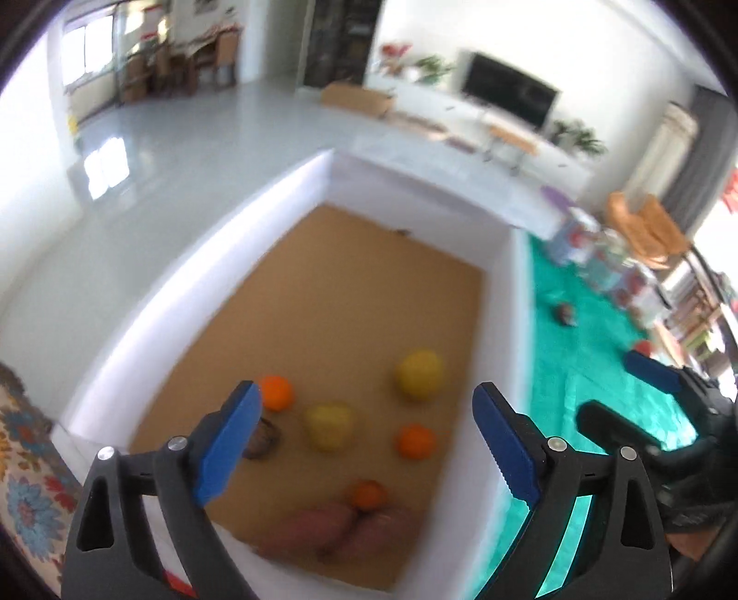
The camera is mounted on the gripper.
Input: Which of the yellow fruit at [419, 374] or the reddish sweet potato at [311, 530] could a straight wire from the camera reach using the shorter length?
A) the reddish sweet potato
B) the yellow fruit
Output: A
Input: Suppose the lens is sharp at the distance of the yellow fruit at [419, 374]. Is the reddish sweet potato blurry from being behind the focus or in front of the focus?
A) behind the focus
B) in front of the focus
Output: B
